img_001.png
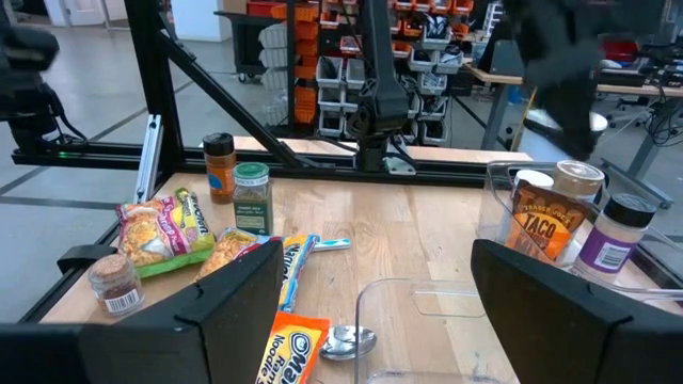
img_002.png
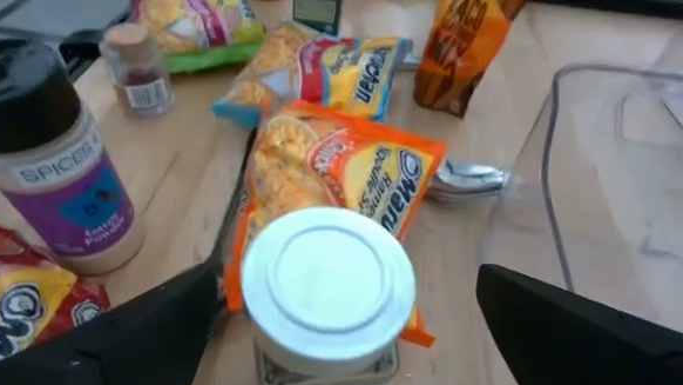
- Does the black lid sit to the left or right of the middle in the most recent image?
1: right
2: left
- 2
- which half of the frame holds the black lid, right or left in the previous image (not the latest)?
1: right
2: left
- 1
